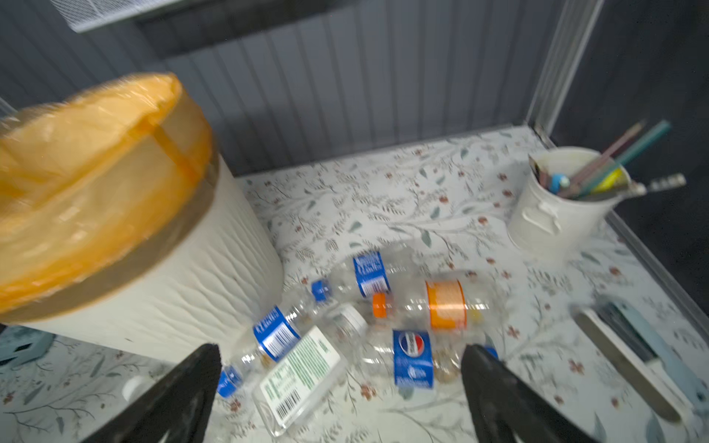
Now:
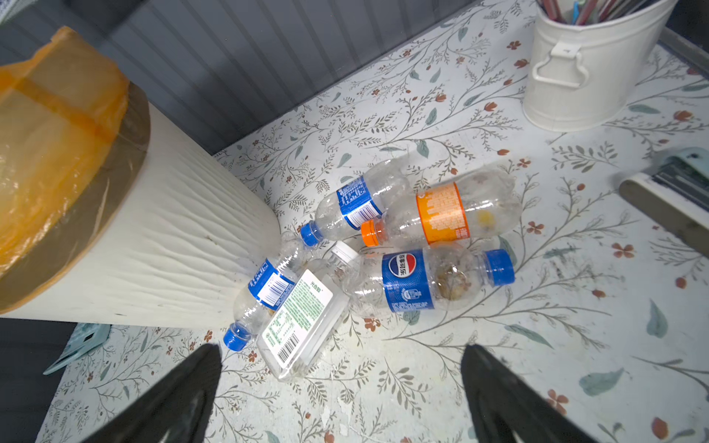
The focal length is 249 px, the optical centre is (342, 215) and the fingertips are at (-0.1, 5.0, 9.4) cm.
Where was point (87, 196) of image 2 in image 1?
[164, 228]
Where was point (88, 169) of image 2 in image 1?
[174, 205]
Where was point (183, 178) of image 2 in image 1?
[231, 220]
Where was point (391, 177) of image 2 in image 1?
[407, 262]
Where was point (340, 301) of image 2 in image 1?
[342, 364]
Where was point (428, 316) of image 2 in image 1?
[422, 394]
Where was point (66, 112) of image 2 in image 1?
[175, 155]
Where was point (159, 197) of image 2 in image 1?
[212, 236]
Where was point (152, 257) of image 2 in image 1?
[187, 290]
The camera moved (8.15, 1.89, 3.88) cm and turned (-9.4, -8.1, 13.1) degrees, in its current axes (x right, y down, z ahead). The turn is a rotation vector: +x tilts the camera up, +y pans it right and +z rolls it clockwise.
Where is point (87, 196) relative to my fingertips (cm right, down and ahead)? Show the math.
Same point in image 1: (164, 228)
Lens distortion: small
Without the rotation = (164, 228) rotated by (9.4, 8.1, -13.1) degrees = (216, 221)
Disparity in x = 216 - 87 = 129 px
Pixels from centre = 216 - 342 = -126 px
Depth = (focal length * move right - pixels from centre * move ahead) / disparity = (249 * 8.15 - (-126) * 3.88) / 129 = (2029.35 - (-488.88)) / 129 = 2518.23 / 129 = 19.5 cm
Right of the camera = (x - centre x) * depth / focal length = (87 - 342) * 19.5 / 249 = -20.0 cm
Down from the camera = (y - centre y) * depth / focal length = (196 - 215) * 19.5 / 249 = -1.5 cm
Offset = (right, down, depth) - fingertips = (-20.0, -1.5, 19.5) - (-0.1, 5.0, 9.4) = (-19.9, -6.5, 10.1) cm
Between the fingers? no
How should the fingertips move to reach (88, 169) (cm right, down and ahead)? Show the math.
Same point in image 1: (174, 205)
Lens distortion: small
Without the rotation = (174, 205) rotated by (9.4, 8.1, -13.1) degrees = (217, 198)
Disparity in x = 217 - 88 = 129 px
Pixels from centre = 217 - 342 = -125 px
Depth = (focal length * move right - pixels from centre * move ahead) / disparity = (249 * 8.15 - (-125) * 3.88) / 129 = (2029.35 - (-485)) / 129 = 2514.35 / 129 = 19.5 cm
Right of the camera ~ -19.9 cm
Down from the camera ~ -3.4 cm
Offset = (right, down, depth) - fingertips = (-19.9, -3.4, 19.5) - (-0.1, 5.0, 9.4) = (-19.8, -8.4, 10.1) cm
Between the fingers? no
